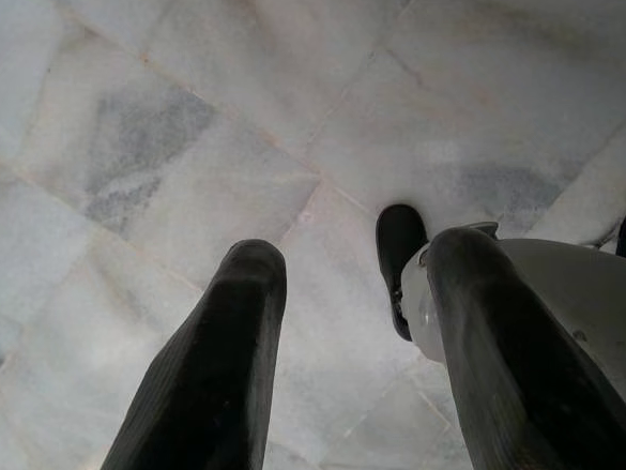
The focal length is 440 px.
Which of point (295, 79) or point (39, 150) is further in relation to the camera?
point (39, 150)

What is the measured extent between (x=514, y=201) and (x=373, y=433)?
0.412m

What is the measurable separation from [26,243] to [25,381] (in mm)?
244

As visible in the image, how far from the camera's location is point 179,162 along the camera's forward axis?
2.170ft

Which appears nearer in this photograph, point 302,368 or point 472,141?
point 472,141

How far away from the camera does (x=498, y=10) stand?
57.8 centimetres

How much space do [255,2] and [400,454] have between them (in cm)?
71.2

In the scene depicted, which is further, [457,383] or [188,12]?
[188,12]

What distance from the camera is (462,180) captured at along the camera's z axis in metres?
0.611

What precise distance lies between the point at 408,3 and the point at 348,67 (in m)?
0.117

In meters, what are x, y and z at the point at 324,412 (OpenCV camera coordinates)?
(0.019, 0.281, 0.684)

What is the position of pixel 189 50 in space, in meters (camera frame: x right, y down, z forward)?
(-0.179, -0.268, 0.638)

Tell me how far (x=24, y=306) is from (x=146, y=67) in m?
0.444

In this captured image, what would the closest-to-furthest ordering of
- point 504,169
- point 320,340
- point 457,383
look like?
point 457,383
point 504,169
point 320,340

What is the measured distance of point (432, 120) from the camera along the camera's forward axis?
1.988ft

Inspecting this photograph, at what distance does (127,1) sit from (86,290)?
44.8 centimetres

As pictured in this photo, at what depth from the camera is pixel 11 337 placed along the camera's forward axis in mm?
748

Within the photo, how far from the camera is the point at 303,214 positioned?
0.647 metres

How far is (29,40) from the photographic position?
0.668 meters

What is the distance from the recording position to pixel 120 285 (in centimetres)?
70.5

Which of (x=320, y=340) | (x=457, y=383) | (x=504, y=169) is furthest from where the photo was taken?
(x=320, y=340)

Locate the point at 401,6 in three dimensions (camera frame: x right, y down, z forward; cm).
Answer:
(12.2, -31.3, 59.3)

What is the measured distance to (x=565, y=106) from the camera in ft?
1.912
